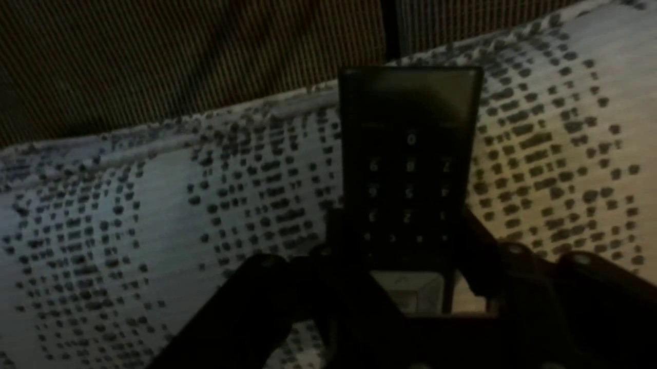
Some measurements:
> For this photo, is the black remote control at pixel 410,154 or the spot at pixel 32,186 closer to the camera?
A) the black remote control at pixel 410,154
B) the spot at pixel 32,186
A
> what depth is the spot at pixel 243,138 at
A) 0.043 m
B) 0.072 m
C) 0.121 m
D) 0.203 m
D
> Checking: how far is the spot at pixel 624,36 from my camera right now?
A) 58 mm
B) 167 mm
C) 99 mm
B
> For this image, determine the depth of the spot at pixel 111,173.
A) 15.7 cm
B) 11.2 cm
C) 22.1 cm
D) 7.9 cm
C
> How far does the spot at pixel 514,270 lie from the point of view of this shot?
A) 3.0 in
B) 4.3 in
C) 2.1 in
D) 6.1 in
B
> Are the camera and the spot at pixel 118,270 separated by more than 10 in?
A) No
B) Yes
A
